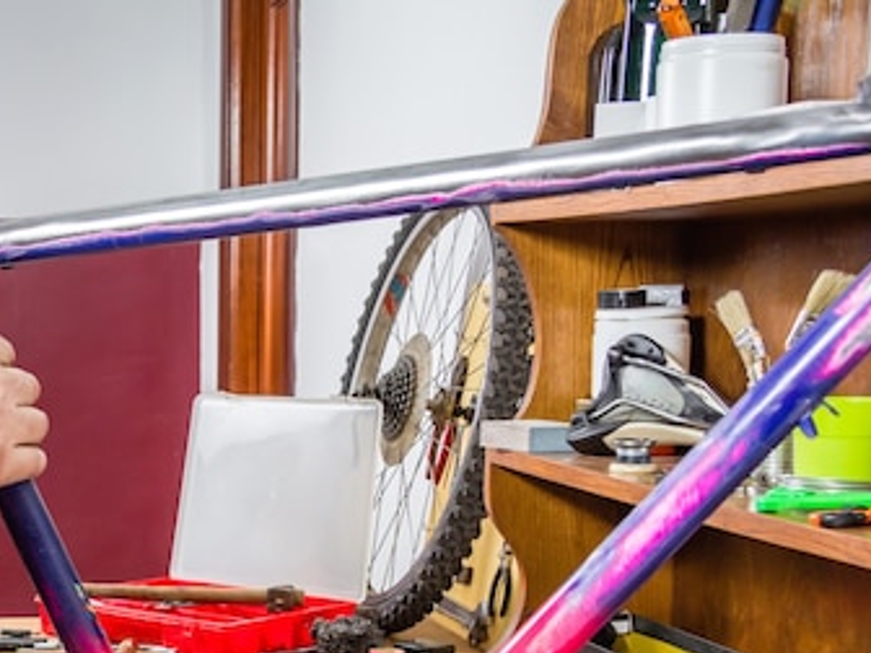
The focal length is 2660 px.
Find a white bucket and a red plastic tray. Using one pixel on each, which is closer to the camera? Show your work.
White bucket: at (719, 79), depth ≈ 231.0 cm
Red plastic tray: at (211, 625), depth ≈ 293.2 cm
Depths: 231.0 < 293.2
Closer: white bucket
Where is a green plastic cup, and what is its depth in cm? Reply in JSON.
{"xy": [846, 441], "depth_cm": 218.2}
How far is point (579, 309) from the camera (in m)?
2.647
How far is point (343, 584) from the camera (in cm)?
317.7
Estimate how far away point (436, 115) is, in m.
3.522
